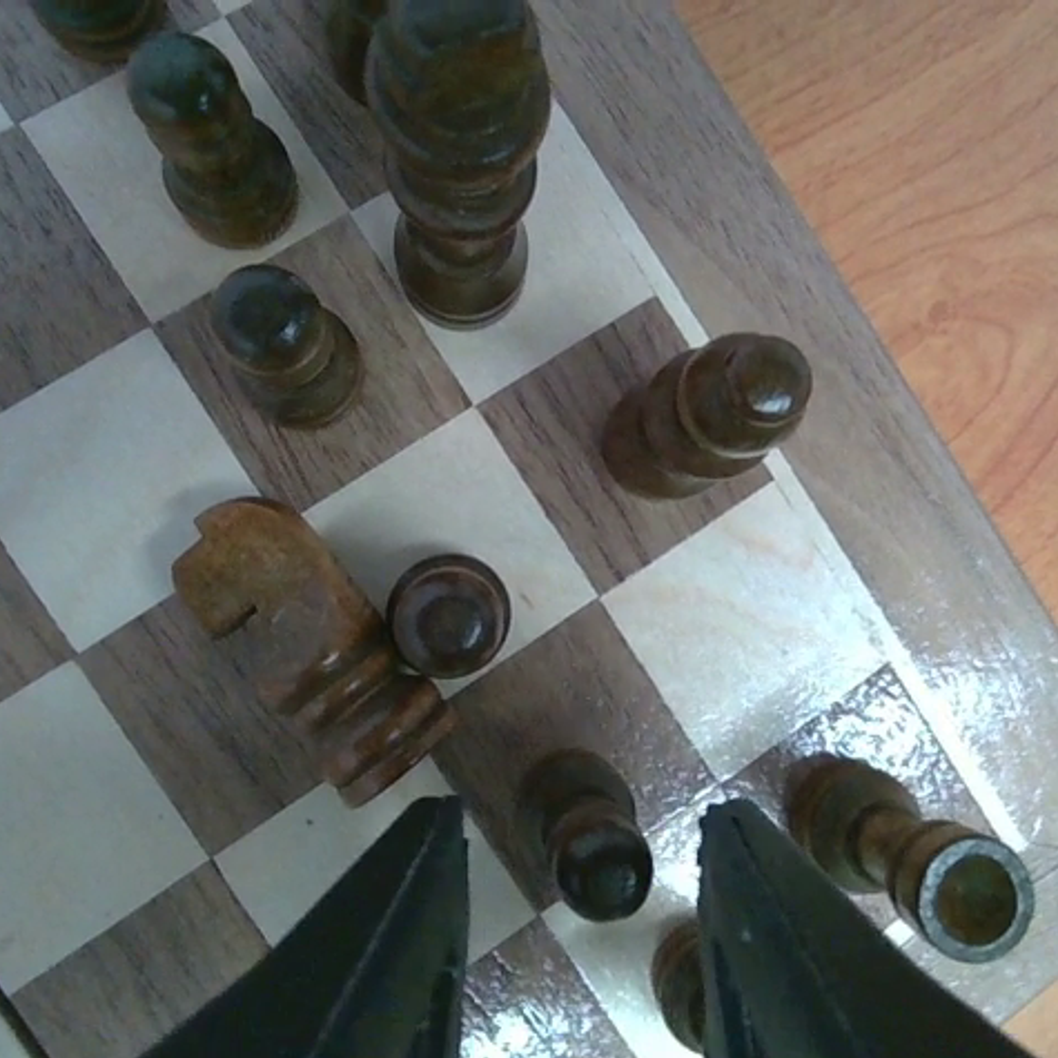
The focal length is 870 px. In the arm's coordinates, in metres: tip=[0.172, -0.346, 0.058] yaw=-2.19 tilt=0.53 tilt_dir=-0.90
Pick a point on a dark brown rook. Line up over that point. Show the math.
Dark brown rook: pixel (961, 885)
Where the gripper would land: (586, 856)
Error right in the picture ≈ 0.038 m
Error up in the picture ≈ -0.002 m
Picture right, in the arm's axes = (cos(yaw), sin(yaw)) = (cos(-2.19), sin(-2.19)) = (-0.580, -0.814)
Picture up, in the arm's axes = (-sin(yaw), cos(yaw)) = (0.814, -0.580)
Move = error right × picture right + error up × picture up = 0.038 × (-0.580, -0.814) + (-0.002) × (0.814, -0.580) = (-0.024, -0.030) m
Target = tip + move = (0.172, -0.346) + (-0.024, -0.030) = (0.148, -0.376) m
Length of the move = √((-0.024)² + (-0.030)²) = 0.038 m
Lined up before moving (within 0.02 m)? 0.038 ≥ 0.02, so no
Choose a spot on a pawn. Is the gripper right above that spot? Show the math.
Pawn: pixel (228, 168)
Where the gripper would land: (586, 856)
Error right in the picture ≈ -0.040 m
Error up in the picture ≈ 0.077 m
Picture right, in the arm's axes = (cos(yaw), sin(yaw)) = (cos(-2.19), sin(-2.19)) = (-0.580, -0.814)
Picture up, in the arm's axes = (-sin(yaw), cos(yaw)) = (0.814, -0.580)
Move = error right × picture right + error up × picture up = -0.040 × (-0.580, -0.814) + 0.077 × (0.814, -0.580) = (0.086, -0.012) m
Target = tip + move = (0.172, -0.346) + (0.086, -0.012) = (0.258, -0.358) m
Length of the move = √(0.086² + (-0.012)²) = 0.087 m
Lined up (within 0.02 m)? 0.087 ≥ 0.02, so no
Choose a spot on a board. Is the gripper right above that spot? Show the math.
Board: pixel (103, 829)
Where the gripper would land: (586, 856)
Error right in the picture ≈ -0.057 m
Error up in the picture ≈ 0.000 m
Picture right, in the arm's axes = (cos(yaw), sin(yaw)) = (cos(-2.19), sin(-2.19)) = (-0.580, -0.814)
Picture up, in the arm's axes = (-sin(yaw), cos(yaw)) = (0.814, -0.580)
Move = error right × picture right + error up × picture up = -0.057 × (-0.580, -0.814) + 0.000 × (0.814, -0.580) = (0.033, 0.046) m
Target = tip + move = (0.172, -0.346) + (0.033, 0.046) = (0.205, -0.300) m
Length of the move = √(0.033² + 0.046²) = 0.057 m
Lined up (within 0.02 m)? 0.057 ≥ 0.02, so no
